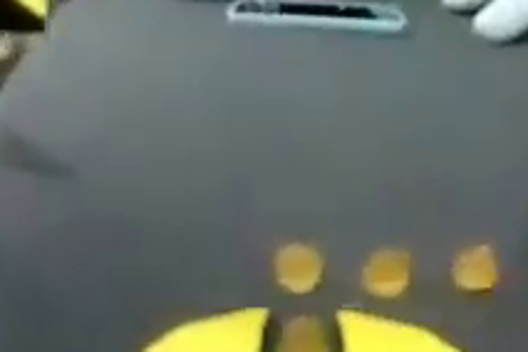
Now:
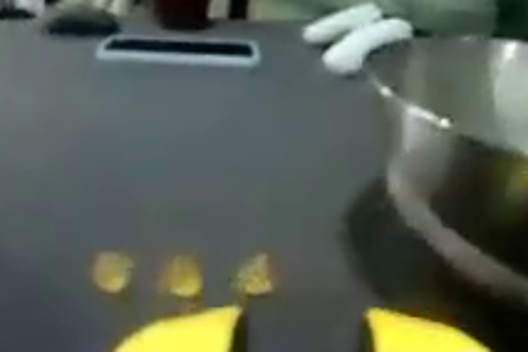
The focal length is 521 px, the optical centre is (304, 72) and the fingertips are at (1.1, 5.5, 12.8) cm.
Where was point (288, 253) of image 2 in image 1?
[494, 238]
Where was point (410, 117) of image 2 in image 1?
out of view
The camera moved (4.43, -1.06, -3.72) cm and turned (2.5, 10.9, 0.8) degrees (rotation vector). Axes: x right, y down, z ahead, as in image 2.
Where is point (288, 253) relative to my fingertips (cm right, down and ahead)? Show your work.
Match in image 1: (494, 238)
Lens distortion: too large to triangulate
Depth by eye ≈ 22.9 cm
Right of the camera ≈ -0.7 cm
Down from the camera ≈ 8.3 cm
From the fingertips = (right, down, depth) - fingertips = (-0.7, 8.3, 22.9) - (1.1, 5.5, 12.8) = (-1.8, 2.8, 10.1) cm
Between the fingers? no
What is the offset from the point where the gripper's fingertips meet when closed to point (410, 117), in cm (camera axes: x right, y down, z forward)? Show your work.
Match in image 1: out of view, so can't triangulate
Depth by eye ≈ 16.1 cm
Right of the camera = (x - centre x) × depth / focal length = (410 - 304) × 16.1 / 521 = 3.3 cm
Down from the camera = (y - centre y) × depth / focal length = (117 - 72) × 16.1 / 521 = 1.4 cm
From the fingertips = (right, down, depth) - fingertips = (3.3, 1.4, 16.1) - (1.1, 5.5, 12.8) = (2.2, -4.1, 3.3) cm
Between the fingers? no
